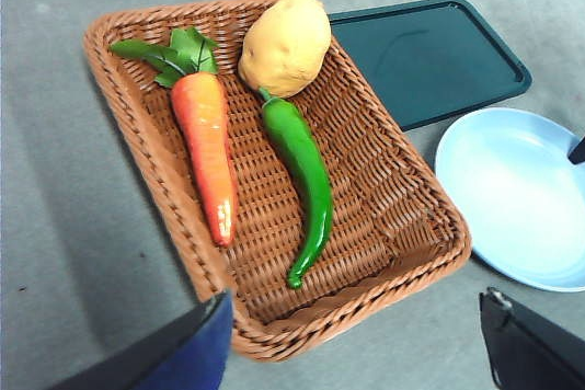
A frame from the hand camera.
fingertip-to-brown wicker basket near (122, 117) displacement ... left: 15.8 cm, up: 0.9 cm, forward: 22.6 cm
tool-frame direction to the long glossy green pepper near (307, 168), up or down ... down
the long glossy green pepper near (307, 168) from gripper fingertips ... 27.2 cm
